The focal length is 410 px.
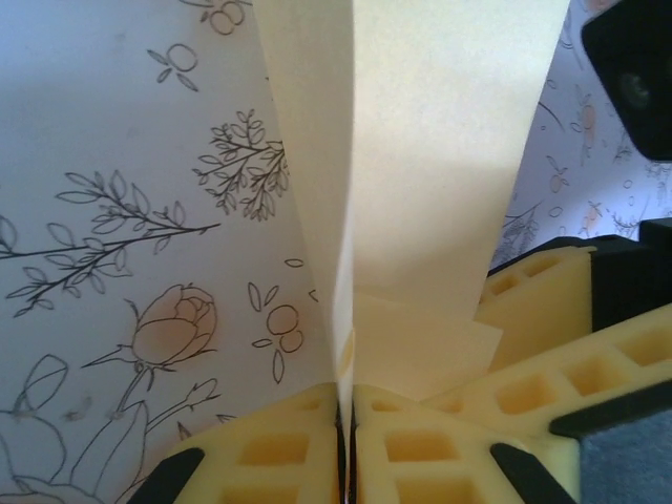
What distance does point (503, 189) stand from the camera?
11.4 cm

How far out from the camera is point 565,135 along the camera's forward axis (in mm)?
180

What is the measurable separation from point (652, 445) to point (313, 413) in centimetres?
5.5

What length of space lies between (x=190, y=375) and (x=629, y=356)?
0.091 metres

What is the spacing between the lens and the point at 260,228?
0.099 metres

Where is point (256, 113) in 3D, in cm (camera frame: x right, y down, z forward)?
(-2.0, -3.3, 9.7)

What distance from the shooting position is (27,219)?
0.239 ft

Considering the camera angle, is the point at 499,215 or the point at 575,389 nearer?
the point at 575,389

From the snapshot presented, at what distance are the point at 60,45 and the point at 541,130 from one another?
0.542ft

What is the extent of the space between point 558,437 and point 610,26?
100mm

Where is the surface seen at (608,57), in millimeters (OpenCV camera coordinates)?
(71, -52, 107)

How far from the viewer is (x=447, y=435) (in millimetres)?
68

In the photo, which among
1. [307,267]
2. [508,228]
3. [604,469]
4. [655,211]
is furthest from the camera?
[655,211]

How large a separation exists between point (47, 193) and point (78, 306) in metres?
0.022

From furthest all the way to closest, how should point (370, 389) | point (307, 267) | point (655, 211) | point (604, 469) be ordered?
1. point (655, 211)
2. point (307, 267)
3. point (370, 389)
4. point (604, 469)

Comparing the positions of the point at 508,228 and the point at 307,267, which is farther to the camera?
the point at 508,228

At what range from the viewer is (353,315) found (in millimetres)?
111

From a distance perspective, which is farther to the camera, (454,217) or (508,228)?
(508,228)

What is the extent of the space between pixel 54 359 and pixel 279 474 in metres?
0.050

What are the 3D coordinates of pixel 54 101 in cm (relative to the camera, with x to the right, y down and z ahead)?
(-5.2, -2.8, 7.4)

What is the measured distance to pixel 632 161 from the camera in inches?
8.88

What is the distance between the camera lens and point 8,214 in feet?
0.234

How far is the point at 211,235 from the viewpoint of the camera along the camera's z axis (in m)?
0.093
